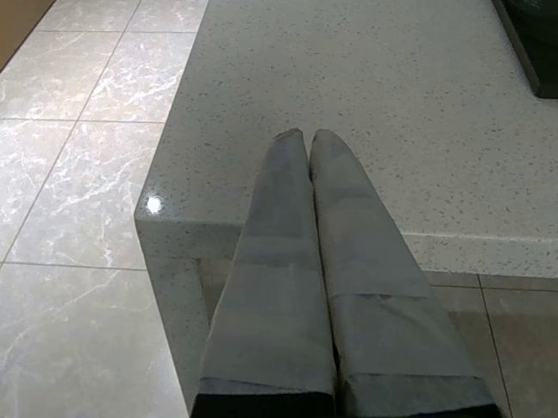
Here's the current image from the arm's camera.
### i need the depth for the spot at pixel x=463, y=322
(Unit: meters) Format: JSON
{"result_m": 1.182}

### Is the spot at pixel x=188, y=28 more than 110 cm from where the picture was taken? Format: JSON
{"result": true}

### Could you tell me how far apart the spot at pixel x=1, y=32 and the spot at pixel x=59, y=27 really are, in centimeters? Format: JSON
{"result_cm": 31.8}

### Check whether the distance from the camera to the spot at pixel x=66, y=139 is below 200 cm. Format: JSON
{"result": true}

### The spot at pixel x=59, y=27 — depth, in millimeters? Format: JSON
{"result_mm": 2174}

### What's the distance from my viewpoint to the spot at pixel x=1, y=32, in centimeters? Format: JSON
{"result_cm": 189.2}

